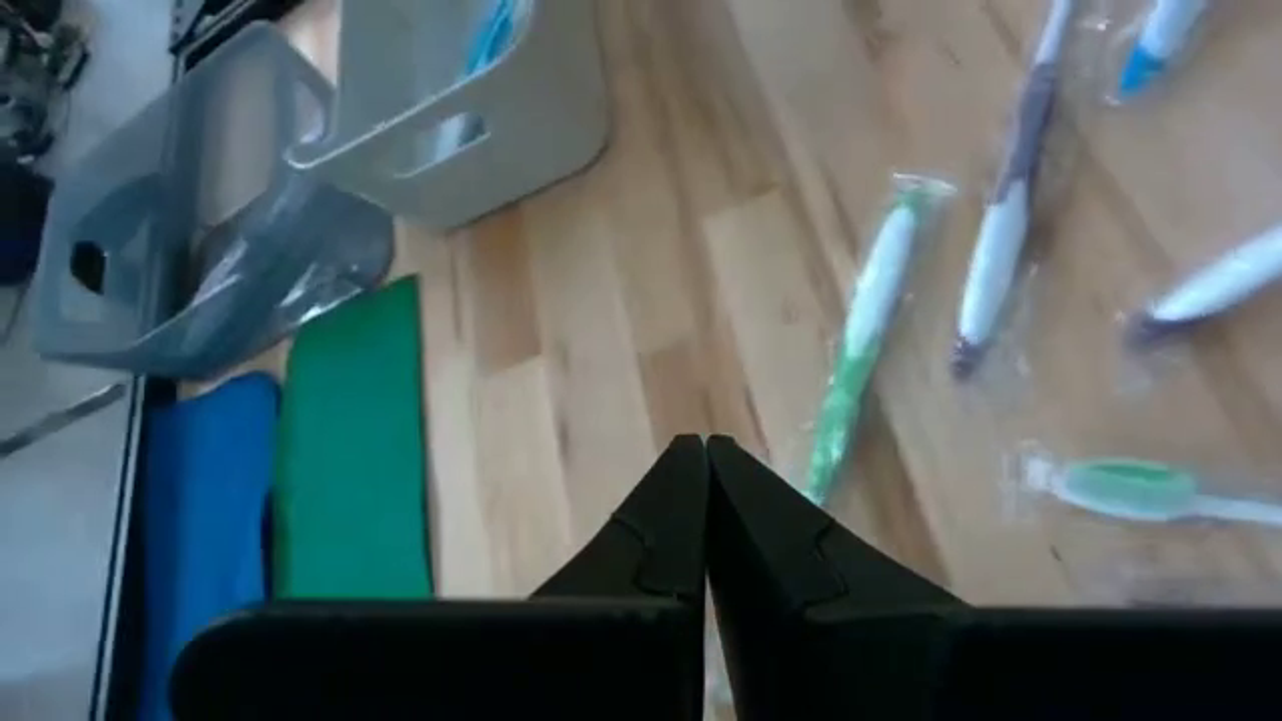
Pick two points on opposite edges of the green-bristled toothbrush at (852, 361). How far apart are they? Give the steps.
Physical span ~ 12.0 cm
Edge pixels: (809, 466), (927, 179)
Span in the image = sqrt((927 - 809)**2 + (466 - 179)**2) = 310 px
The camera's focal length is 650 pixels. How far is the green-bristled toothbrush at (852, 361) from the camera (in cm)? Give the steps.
Distance = focal length * physical span / span in the image = 650 * 12.0 / 310 = 25.2 cm
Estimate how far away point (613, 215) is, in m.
0.309
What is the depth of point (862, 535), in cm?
22.1
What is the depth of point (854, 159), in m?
0.265
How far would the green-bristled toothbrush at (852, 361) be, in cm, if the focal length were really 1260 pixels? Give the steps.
Distance = focal length * physical span / span in the image = 1260 * 12.0 / 310 = 48.8 cm
